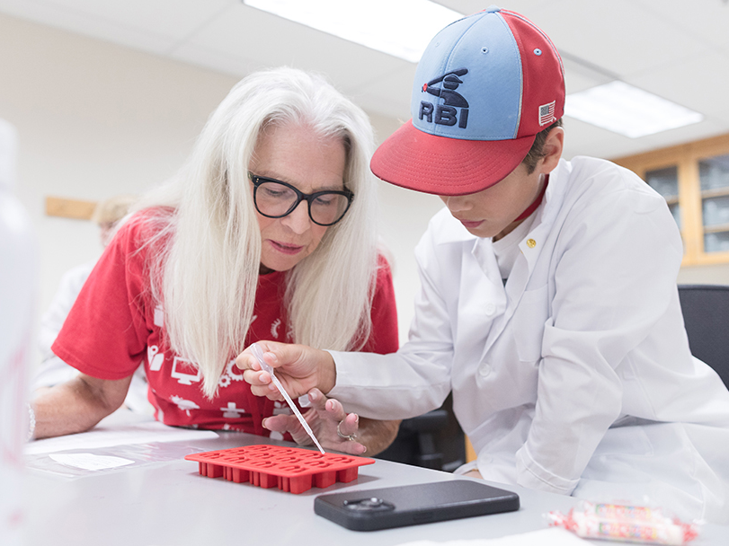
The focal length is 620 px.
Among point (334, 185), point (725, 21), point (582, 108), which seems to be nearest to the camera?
point (334, 185)

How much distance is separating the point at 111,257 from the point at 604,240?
0.81 m

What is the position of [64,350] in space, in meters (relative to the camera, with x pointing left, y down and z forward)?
(0.49, 0.13, 1.04)

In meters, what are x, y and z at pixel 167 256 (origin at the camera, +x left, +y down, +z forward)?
(0.34, -0.03, 1.10)

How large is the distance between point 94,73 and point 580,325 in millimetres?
3024

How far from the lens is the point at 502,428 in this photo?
1.06 meters

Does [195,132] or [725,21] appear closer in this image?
[725,21]

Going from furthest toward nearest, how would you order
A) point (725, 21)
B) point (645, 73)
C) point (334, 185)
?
point (645, 73) → point (725, 21) → point (334, 185)

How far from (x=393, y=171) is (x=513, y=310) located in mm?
305

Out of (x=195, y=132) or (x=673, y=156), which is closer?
(x=195, y=132)

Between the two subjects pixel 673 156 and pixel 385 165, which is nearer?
pixel 385 165

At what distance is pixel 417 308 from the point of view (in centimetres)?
117

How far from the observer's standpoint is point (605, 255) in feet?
2.97

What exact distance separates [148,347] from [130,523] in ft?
2.00

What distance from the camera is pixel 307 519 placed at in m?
0.54

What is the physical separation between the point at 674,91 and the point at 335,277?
333 centimetres

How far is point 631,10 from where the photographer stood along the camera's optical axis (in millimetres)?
2727

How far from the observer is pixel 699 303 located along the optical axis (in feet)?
3.83

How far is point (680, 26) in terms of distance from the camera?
286 cm

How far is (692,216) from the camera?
15.0 ft

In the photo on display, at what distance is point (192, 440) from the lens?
38.8 inches

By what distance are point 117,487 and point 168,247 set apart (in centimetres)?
54

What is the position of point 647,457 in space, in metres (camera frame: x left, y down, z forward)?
(-0.40, 0.26, 0.86)
